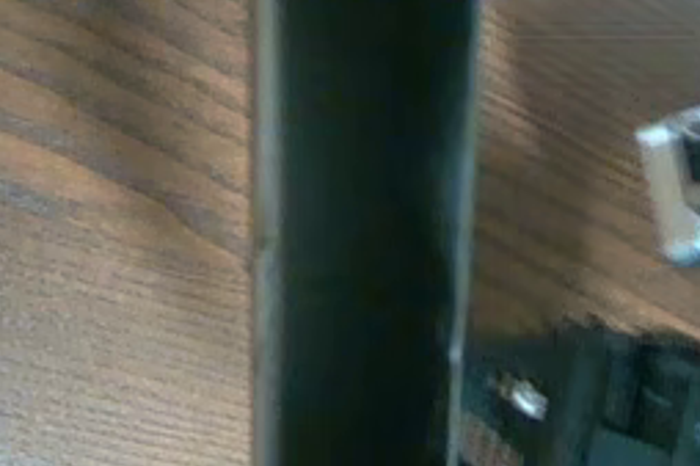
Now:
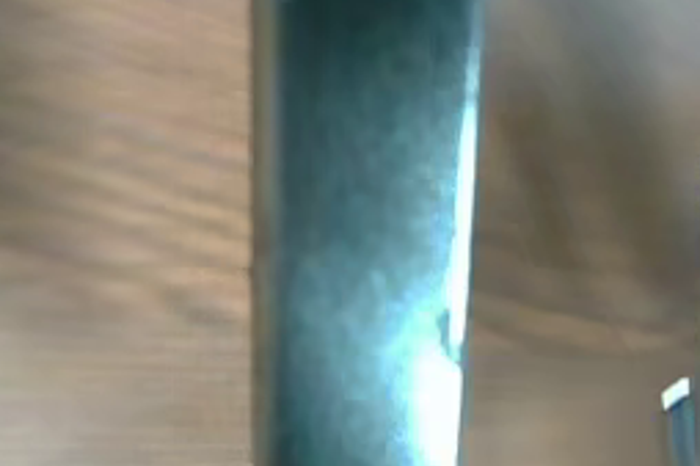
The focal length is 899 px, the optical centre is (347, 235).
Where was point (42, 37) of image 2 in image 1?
hidden
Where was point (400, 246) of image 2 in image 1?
moved
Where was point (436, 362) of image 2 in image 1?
moved
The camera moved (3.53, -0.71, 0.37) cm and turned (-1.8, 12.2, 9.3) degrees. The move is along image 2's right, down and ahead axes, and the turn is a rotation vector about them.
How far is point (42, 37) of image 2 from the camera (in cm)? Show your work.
Same point in image 1: hidden, so can't triangulate
Depth ≈ 31.3 cm
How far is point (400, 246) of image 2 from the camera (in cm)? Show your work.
Same point in image 1: it moved, so can't triangulate
Depth ≈ 5.3 cm
